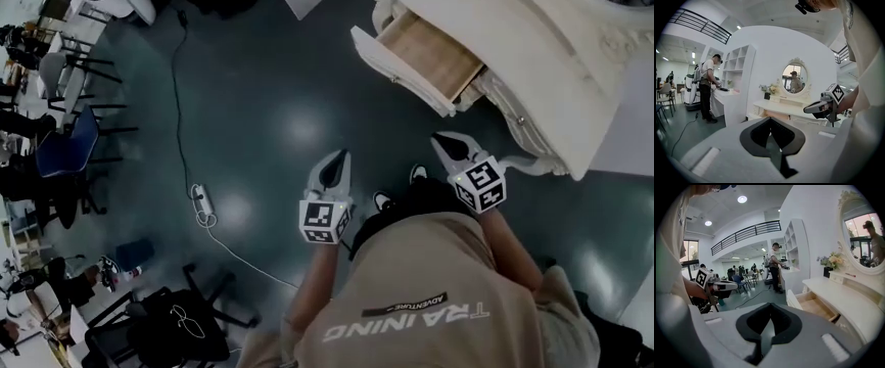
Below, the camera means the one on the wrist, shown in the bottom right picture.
Check: the point at 765,290 nearer than 90 centimetres to camera? Write 1 for yes and 0 for no.
0

What's the camera's distance to the open drawer @ 815,307? A rough figure will do. Write numbers in words.
thirty-five centimetres

How far is the point at 768,292 from the open drawer @ 815,307? A rough figure will do. Write numbers in words.
one hundred seventy-six centimetres

Check whether the distance from the camera to the point at 772,283 exceeds 600 centimetres. Write 1 for yes and 0 for no.
0

Is the point at 810,296 farther from the camera than the point at 744,240, or is it the other way around?
the point at 744,240

At what distance from the camera does the point at 750,253 appear? A rough figure will do. Write numbers in words.
four hundred thirty-eight centimetres

Would you say the point at 794,242 or the point at 768,292 is farther from the camera?
the point at 768,292

Please give distance of the point at 765,290 from the point at 744,240. A rough figure will do. Write numbers in words.
three hundred forty-two centimetres

